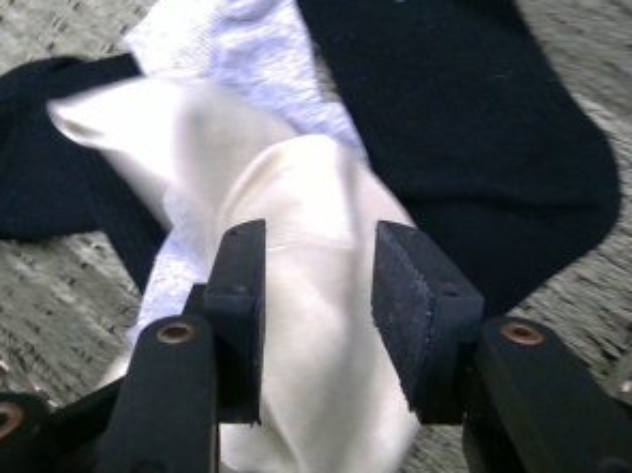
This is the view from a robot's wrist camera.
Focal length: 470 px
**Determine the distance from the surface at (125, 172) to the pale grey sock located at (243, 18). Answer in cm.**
They're about 7 cm apart.

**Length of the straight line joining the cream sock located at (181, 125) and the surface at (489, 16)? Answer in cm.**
~12 cm

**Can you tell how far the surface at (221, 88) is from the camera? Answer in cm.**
The surface at (221, 88) sits about 17 cm away.

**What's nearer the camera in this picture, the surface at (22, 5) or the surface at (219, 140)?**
Looks like the surface at (219, 140).

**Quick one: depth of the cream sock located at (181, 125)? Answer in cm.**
Estimated at 16 cm.

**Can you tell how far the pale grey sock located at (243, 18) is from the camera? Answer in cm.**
Approximately 17 cm.

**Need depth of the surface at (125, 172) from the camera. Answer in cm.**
Looks like 17 cm.

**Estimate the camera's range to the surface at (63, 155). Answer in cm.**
The camera is 18 cm from the surface at (63, 155).

